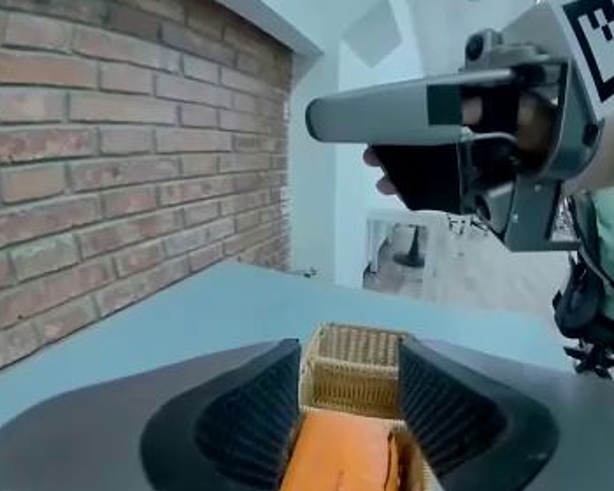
### I'd like the distance from the camera to the point at column 149, row 362.
382 mm.

### How far from the camera would you say the wicker holder at column 356, row 370 is?
264 mm.

### how far away is the point at column 334, row 42 from the camera in this shot
739 mm.

### From this vantage point, how far off is the point at column 139, row 78?
420 mm.

### Next: the point at column 564, row 113 or the point at column 113, row 276, which is closer to the camera?
The point at column 564, row 113.

### What distance is the point at column 364, row 218 from the camera at?
1259 mm.

### how far apart the point at column 564, row 113 and the point at column 176, row 346
527 mm.

### Distance between the wicker holder at column 356, row 370 and the point at column 364, row 218 please
1054 mm.

